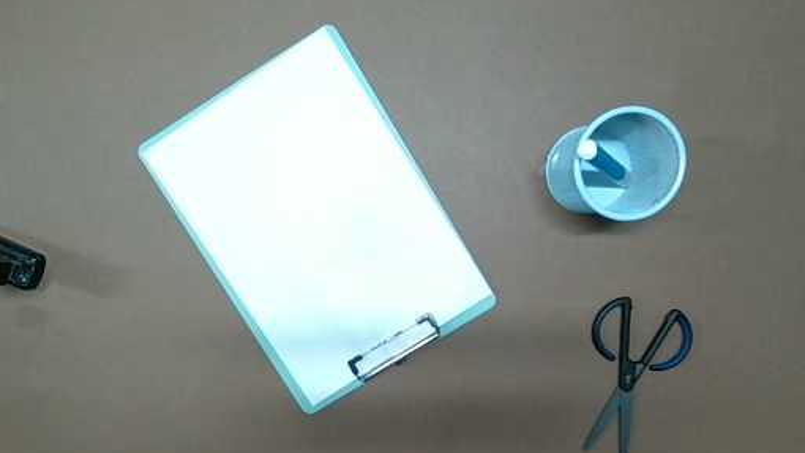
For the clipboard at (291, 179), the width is 220 mm.
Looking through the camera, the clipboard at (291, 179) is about 585 mm away.
